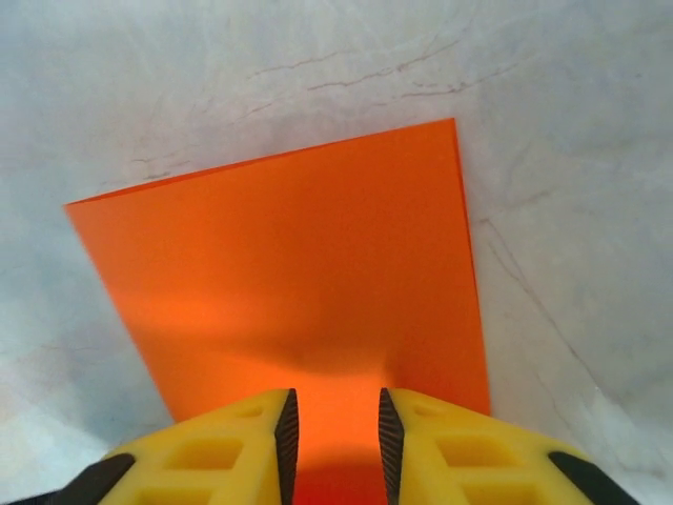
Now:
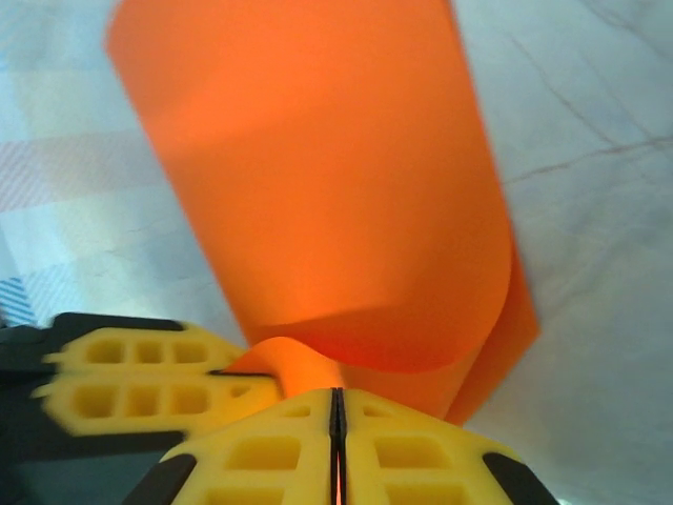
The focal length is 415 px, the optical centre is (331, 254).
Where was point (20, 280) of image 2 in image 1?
out of view
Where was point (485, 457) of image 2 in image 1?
on the gripper
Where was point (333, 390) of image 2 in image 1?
on the gripper
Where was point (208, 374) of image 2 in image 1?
out of view
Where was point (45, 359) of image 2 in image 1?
out of view
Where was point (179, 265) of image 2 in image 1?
[118, 397]
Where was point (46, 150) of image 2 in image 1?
out of view
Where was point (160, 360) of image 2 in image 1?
out of view
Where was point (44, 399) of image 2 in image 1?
out of view
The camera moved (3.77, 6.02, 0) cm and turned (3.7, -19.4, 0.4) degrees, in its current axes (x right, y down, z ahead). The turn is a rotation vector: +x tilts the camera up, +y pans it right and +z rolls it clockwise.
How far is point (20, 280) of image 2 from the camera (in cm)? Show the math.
Same point in image 1: out of view, so can't triangulate
Estimated depth ≈ 51.0 cm
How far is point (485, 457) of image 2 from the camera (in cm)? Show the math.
Same point in image 1: it moves with the camera, so can't triangulate
Estimated depth ≈ 6.1 cm
